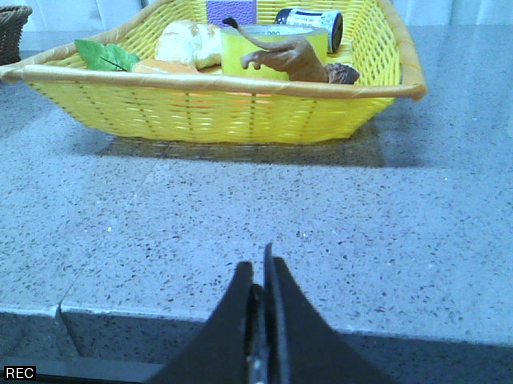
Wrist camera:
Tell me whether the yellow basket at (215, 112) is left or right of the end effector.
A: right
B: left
B
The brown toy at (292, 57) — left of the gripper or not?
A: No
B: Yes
A
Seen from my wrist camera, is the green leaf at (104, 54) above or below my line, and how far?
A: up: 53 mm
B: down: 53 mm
A
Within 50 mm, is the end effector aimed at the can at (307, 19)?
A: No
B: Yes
A
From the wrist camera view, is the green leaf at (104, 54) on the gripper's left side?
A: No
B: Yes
B
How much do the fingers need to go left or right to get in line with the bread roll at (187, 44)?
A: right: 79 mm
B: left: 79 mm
B
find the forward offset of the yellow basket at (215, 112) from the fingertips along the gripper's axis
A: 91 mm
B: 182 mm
B
